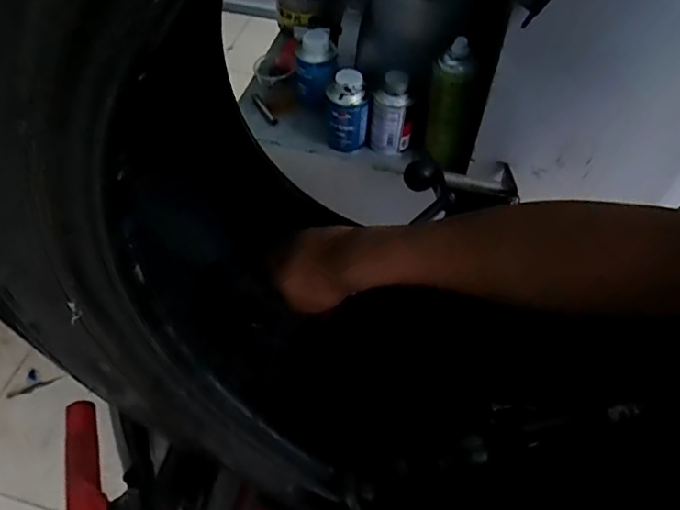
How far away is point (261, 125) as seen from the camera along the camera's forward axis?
0.882 meters

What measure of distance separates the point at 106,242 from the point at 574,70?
58.9 centimetres

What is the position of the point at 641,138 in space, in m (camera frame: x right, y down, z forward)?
(0.350, -0.135, 0.647)

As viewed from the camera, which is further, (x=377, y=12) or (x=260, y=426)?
(x=377, y=12)

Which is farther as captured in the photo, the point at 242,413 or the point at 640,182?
the point at 640,182

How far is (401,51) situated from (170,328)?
1.840ft

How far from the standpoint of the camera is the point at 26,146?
21.8cm

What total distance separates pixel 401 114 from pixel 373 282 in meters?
0.403

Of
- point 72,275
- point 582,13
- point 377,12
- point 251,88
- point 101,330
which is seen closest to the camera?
point 72,275

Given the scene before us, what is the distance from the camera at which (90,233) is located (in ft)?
0.904

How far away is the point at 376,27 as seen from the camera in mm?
804

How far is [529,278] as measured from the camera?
39.2 centimetres

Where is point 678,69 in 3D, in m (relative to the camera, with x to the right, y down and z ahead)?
(0.354, -0.194, 0.582)

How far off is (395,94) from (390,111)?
0.92 inches

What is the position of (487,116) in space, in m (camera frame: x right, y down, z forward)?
(0.194, -0.181, 0.732)

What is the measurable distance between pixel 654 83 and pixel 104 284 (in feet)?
1.976

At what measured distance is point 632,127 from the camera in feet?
2.130

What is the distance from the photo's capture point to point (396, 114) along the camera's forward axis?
77.6 centimetres

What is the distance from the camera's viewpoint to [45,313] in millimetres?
307

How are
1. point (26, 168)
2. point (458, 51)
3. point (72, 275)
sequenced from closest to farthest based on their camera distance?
point (26, 168) < point (72, 275) < point (458, 51)

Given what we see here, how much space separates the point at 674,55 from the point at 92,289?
0.603 m

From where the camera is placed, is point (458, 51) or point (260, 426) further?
point (458, 51)

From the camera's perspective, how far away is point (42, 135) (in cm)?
21.7
